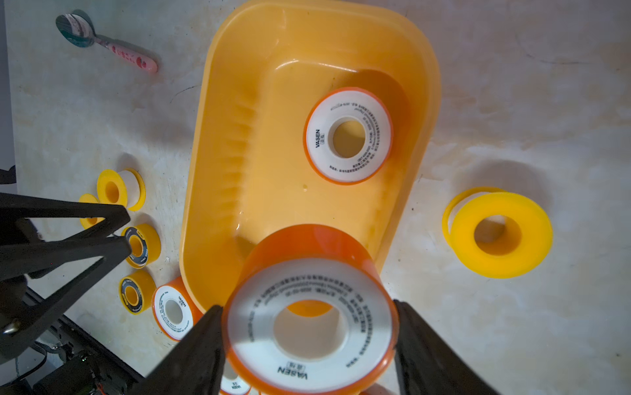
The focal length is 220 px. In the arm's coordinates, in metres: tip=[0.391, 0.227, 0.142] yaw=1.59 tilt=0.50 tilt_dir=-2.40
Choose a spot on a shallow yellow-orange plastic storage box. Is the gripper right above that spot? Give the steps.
Shallow yellow-orange plastic storage box: pixel (259, 164)
Where the gripper would land: (355, 236)
Gap right in the image: about -0.101 m
Gap up in the image: about 0.065 m
Image right, in the arm's axes = (cos(yaw), sin(yaw)) = (cos(1.59), sin(1.59)) = (-0.019, 1.000)
Image up, in the arm's axes = (-sin(yaw), cos(yaw)) = (-1.000, -0.019)
Move = gap right * image right + gap up * image up = -0.101 * (-0.019, 1.000) + 0.065 * (-1.000, -0.019) = (-0.063, -0.102) m
Goal = tip + move = (0.391, 0.227) + (-0.063, -0.102) = (0.328, 0.125) m
Length of the move = sqrt((-0.063)^2 + (-0.102)^2) = 0.120 m
Lined up (within 0.02 m)? 0.120 >= 0.02, so no
